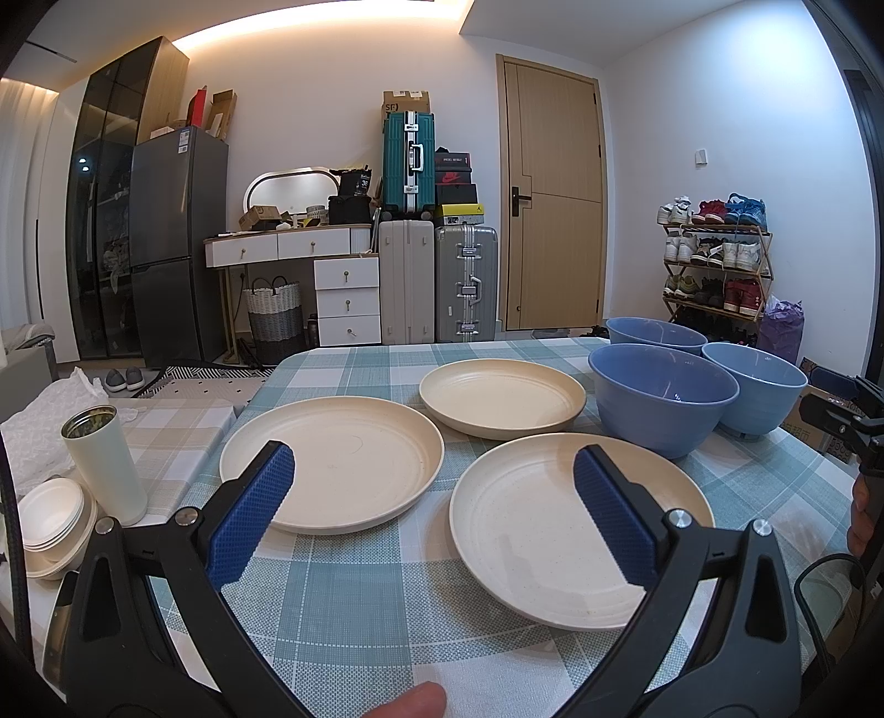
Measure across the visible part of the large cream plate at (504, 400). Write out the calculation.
Physical size ≈ 22.9 cm
Opposite edges: (420, 396), (584, 402)
Size in the image = √((584 − 420)² + (402 − 396)²) = 164 px
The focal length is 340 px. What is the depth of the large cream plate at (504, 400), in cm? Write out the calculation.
Distance from the camera = focal length × physical size / size in the image = 340 × 22.9 / 164 = 47.5 cm
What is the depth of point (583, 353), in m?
0.714
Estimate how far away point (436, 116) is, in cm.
230.3
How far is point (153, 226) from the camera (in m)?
1.668
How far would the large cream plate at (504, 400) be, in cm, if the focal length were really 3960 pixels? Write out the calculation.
Distance from the camera = focal length × physical size / size in the image = 3960 × 22.9 / 164 = 553.0 cm
